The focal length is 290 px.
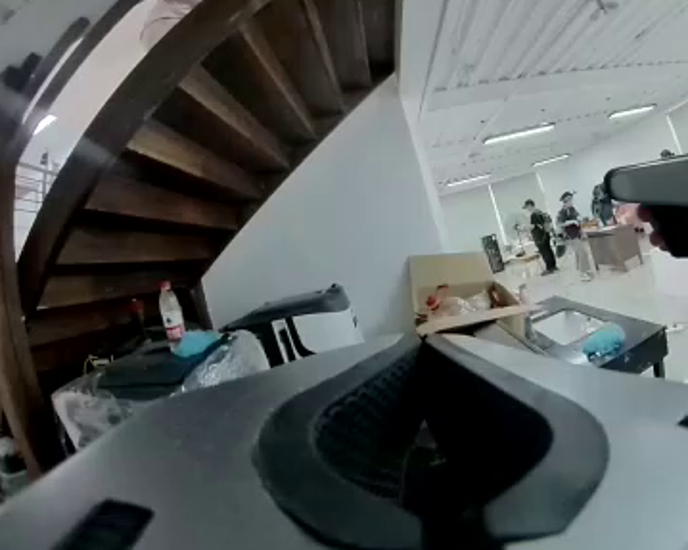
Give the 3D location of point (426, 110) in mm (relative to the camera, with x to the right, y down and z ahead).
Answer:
(762, -1611, 2451)

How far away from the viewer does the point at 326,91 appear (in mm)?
1551

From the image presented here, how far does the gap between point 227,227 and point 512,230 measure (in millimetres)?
5029

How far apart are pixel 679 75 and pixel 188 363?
249.26 inches

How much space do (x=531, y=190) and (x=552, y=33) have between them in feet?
12.87

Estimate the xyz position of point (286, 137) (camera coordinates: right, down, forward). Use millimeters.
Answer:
(-409, -870, 1778)

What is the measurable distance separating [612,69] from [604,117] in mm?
1470

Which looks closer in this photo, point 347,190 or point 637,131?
point 347,190

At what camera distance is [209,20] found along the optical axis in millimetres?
726

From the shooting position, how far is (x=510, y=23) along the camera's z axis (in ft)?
4.49

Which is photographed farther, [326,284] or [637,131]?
[637,131]

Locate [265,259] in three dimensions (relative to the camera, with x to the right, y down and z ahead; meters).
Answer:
(-0.560, -0.098, 2.143)

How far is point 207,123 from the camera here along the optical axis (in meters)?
1.12

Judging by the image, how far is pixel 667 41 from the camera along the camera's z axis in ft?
3.91

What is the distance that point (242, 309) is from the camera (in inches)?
89.03

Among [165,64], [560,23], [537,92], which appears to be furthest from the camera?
[537,92]

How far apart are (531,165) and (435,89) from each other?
10.968ft

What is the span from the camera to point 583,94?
2502 mm

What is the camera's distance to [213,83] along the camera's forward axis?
1.02m

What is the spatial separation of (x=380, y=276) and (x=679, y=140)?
652.1cm

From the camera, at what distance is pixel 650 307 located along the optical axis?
7.871ft

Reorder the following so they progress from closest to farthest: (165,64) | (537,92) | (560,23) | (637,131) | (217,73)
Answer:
1. (165,64)
2. (217,73)
3. (560,23)
4. (537,92)
5. (637,131)
